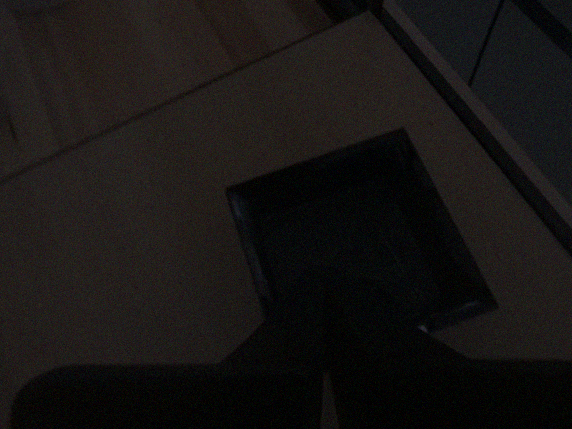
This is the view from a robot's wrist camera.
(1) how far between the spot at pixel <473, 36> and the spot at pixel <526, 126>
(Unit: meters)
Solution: 0.348 m.
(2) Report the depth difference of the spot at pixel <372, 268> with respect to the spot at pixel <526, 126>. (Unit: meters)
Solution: -0.952 m.
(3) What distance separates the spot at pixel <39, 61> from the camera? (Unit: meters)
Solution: 0.245 m.
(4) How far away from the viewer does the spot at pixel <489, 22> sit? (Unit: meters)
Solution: 1.213 m.
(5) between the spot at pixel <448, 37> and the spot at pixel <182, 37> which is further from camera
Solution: The spot at pixel <448, 37>.
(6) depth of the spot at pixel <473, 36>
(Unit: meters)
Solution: 1.203 m.
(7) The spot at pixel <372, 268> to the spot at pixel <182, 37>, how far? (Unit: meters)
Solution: 0.194 m.
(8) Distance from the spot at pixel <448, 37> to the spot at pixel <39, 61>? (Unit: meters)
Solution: 1.264 m.
